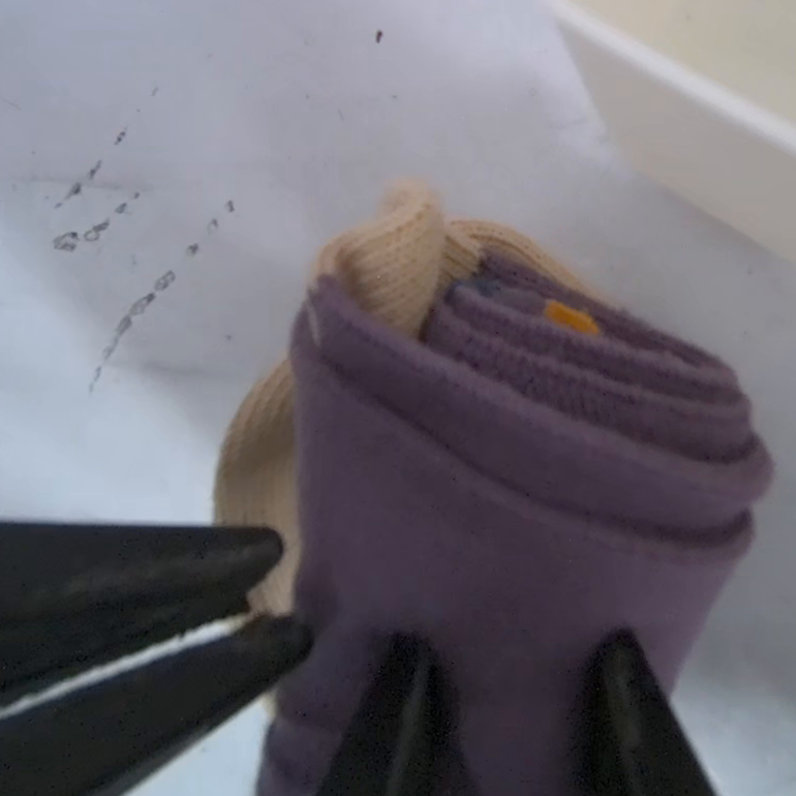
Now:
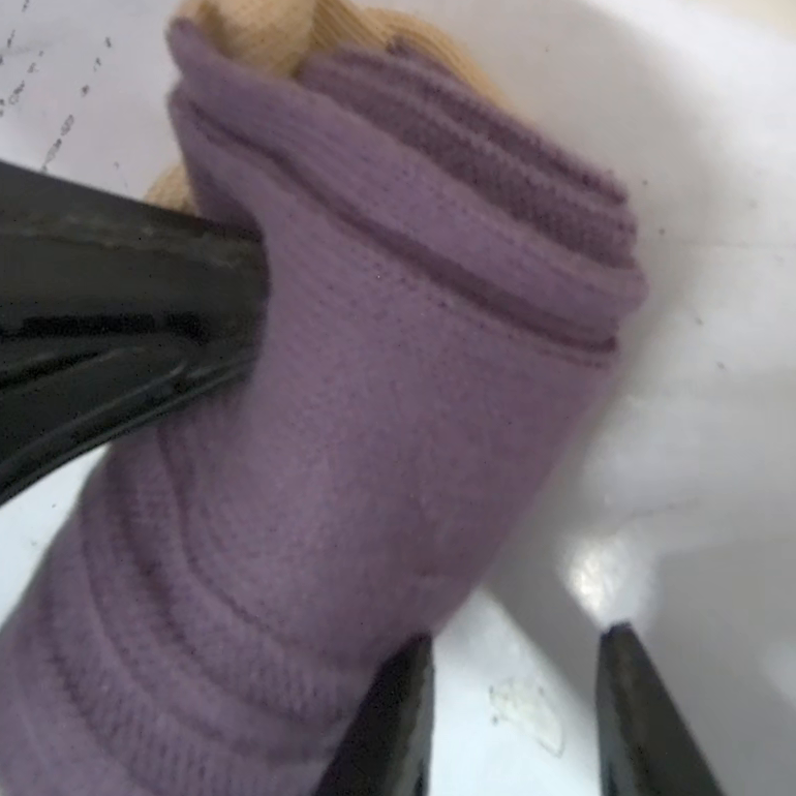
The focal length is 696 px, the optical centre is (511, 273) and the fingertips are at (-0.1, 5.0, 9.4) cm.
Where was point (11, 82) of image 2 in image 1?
[91, 216]
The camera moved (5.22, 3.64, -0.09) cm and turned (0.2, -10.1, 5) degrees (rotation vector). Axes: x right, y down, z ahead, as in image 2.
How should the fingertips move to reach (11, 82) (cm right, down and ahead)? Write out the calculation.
Same point in image 1: (91, 216)
Lens distortion: small
With the camera's turn undone = (91, 216) rotated by (-0.2, 10.1, -5) degrees = (241, 252)
Disparity in x = 241 - 11 = 230 px
Pixels from centre = 241 - 511 = -270 px
Depth = (focal length · move right - pixels from centre · move ahead) / disparity = (696 · 5.22 - (-270) · (-0.09)) / 230 = (3633.12 - 24.3) / 230 = 3608.82 / 230 = 15.7 cm
Right of the camera ≈ -11.3 cm
Down from the camera ≈ -4.0 cm
From the fingertips = (right, down, depth) - fingertips = (-11.3, -4.0, 15.7) - (-0.1, 5.0, 9.4) = (-11.2, -9.0, 6.3) cm
Between the fingers? no
